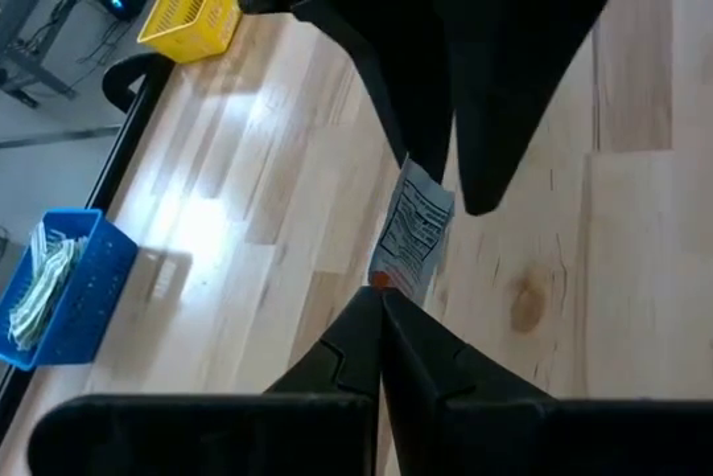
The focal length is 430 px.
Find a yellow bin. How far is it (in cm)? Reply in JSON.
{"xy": [189, 27], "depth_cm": 48.7}
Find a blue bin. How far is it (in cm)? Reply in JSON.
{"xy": [83, 310], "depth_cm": 39.8}
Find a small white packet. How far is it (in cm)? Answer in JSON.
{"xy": [407, 251], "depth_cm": 11.9}
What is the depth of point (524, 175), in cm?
27.6
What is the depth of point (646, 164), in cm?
24.3
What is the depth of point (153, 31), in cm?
54.6
